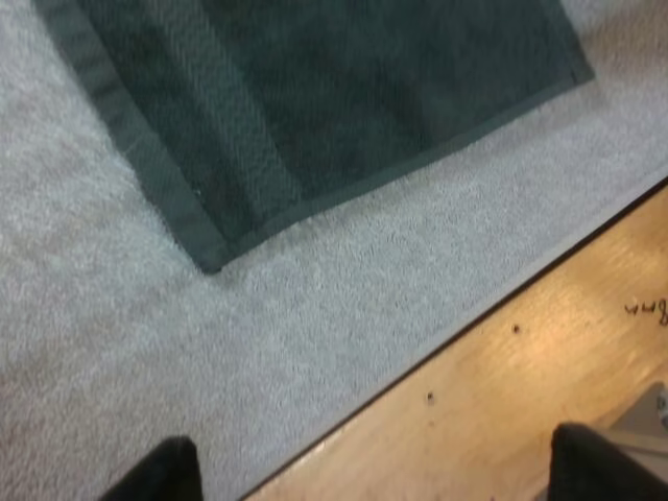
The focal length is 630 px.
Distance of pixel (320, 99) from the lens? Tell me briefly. The distance between the lens and pixel (320, 99) is 333 millimeters.
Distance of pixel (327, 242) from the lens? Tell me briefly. The distance between the lens and pixel (327, 242) is 332 millimeters.
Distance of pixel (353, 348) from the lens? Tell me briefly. The distance between the lens and pixel (353, 348) is 334 millimeters.
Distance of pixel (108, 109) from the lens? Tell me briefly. The distance between the lens and pixel (108, 109) is 299 millimeters.
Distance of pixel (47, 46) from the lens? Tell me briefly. The distance between the lens and pixel (47, 46) is 292 millimeters.
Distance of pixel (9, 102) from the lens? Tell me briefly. The distance between the lens and pixel (9, 102) is 286 millimeters.
